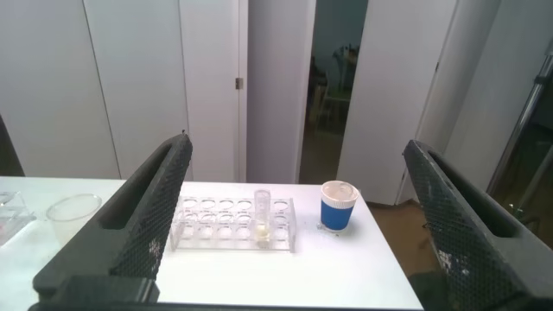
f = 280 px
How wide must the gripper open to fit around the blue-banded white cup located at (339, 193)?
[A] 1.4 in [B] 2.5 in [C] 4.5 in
[B] 2.5 in
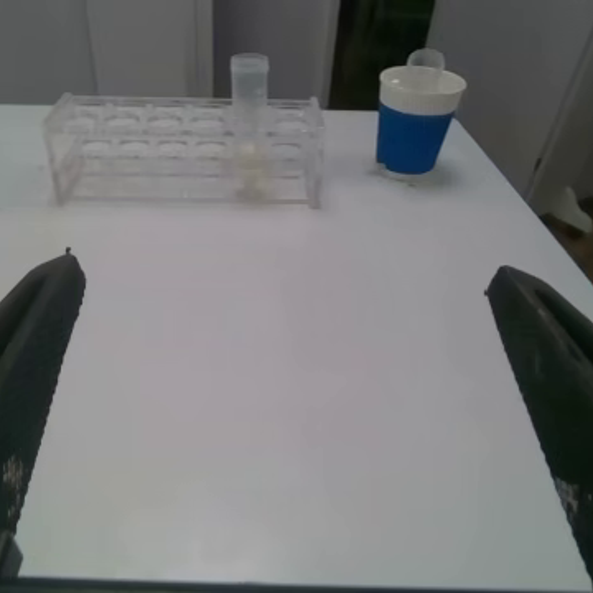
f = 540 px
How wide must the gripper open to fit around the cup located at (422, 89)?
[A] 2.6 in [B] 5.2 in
[A] 2.6 in
